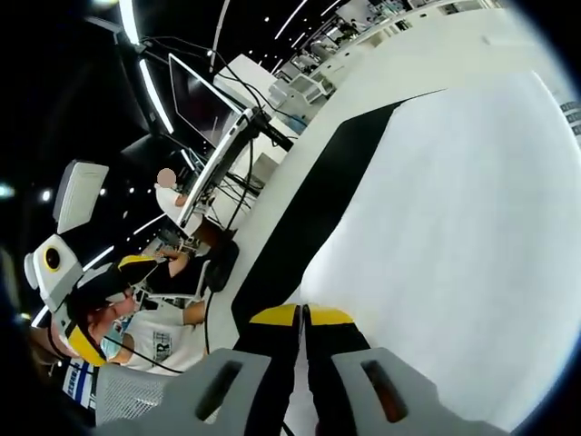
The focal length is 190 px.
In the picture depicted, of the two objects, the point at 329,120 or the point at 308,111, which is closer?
the point at 329,120

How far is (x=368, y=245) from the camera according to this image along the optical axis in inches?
4.50

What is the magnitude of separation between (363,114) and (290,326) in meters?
0.267

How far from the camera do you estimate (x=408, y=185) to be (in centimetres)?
11.1

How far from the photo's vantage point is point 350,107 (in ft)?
0.933

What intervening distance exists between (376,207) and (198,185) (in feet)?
0.981

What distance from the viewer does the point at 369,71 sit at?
34.2 centimetres

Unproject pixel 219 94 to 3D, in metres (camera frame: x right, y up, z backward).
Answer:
(-0.153, 0.248, -0.289)

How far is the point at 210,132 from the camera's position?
1.602 feet

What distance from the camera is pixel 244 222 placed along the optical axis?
0.390 metres

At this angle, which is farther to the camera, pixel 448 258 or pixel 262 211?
pixel 262 211

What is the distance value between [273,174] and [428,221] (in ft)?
1.191

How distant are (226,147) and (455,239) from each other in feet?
1.194

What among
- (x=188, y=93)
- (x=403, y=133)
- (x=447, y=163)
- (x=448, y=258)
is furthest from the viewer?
(x=188, y=93)

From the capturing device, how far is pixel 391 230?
105 mm

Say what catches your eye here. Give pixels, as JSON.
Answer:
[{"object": "blank page", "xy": [472, 209]}]

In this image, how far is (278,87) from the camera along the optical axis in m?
2.873

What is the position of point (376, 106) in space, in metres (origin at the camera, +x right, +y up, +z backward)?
(0.107, 0.159, -0.213)
